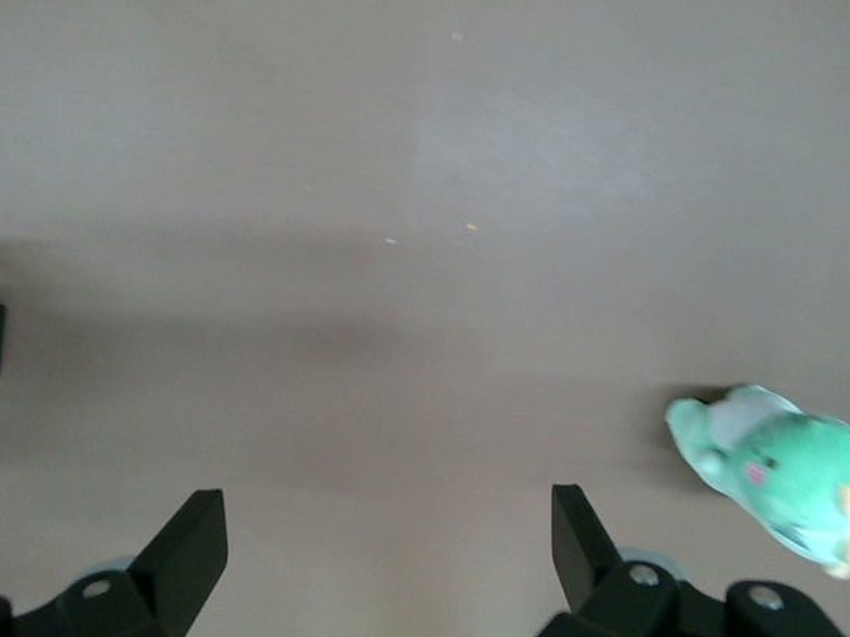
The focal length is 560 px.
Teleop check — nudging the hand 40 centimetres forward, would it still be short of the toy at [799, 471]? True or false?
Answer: False.
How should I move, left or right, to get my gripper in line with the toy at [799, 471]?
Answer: Right.
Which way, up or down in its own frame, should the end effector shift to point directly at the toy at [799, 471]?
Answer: Down.
